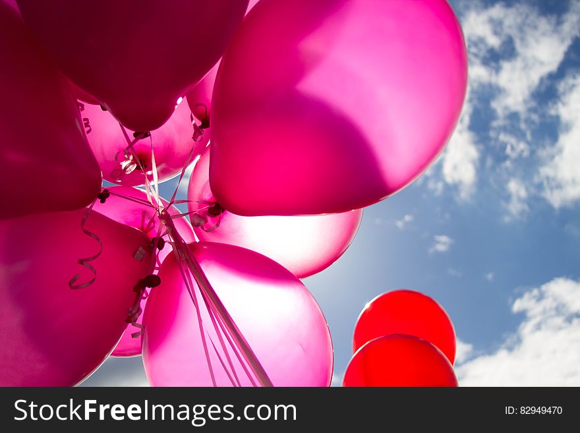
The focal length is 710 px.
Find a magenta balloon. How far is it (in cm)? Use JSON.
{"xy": [252, 313], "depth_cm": 106.5}
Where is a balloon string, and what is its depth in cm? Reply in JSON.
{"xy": [215, 302], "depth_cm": 99.7}
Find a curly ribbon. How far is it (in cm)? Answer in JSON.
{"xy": [92, 258], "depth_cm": 99.9}
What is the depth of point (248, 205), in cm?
104.7
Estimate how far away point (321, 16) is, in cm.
97.5
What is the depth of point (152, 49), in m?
0.92
